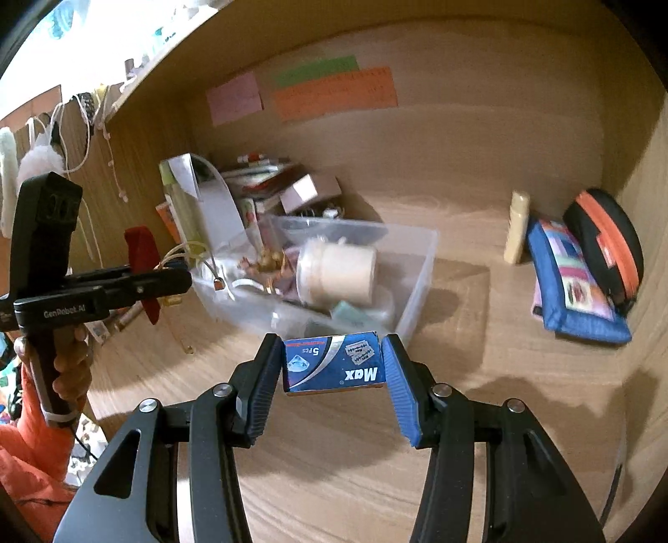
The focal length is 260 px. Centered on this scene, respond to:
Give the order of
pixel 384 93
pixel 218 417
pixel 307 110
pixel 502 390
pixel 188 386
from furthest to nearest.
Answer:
pixel 307 110
pixel 384 93
pixel 188 386
pixel 502 390
pixel 218 417

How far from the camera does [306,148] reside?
40.1cm

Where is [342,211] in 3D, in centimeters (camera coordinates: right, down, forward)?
(1.9, -10.7, 40.0)

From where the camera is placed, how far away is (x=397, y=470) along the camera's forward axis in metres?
0.146

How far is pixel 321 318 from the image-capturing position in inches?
7.49

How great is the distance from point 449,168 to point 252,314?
0.319 metres

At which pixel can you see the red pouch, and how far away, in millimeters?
(140, 249), 150 millimeters

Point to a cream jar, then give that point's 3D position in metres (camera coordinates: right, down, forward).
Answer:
[337,274], at (0.006, -0.004, 0.223)

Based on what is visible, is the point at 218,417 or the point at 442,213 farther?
the point at 442,213

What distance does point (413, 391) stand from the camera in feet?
0.245

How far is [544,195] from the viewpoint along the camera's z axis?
0.256 metres

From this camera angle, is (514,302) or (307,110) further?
(307,110)

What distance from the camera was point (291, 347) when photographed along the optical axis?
11.7 cm

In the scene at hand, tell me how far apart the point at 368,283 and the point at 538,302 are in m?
0.195

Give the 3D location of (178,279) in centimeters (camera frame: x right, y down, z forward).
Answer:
(-10.3, 0.0, 15.5)

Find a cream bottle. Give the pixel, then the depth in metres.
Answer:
(516, 227), 0.266 metres

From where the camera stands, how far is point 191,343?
297 mm

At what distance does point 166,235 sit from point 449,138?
566 millimetres

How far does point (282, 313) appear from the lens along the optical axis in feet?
0.707

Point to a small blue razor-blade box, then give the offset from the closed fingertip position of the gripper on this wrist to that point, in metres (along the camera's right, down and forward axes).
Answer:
(334, 365), offset (0.001, 0.002, -0.017)

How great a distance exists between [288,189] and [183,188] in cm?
19.4
